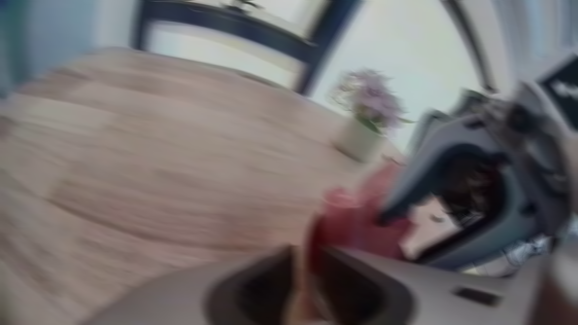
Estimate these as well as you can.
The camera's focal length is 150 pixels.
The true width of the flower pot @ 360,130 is 4.0 in.
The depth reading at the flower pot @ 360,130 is 12.7 in.
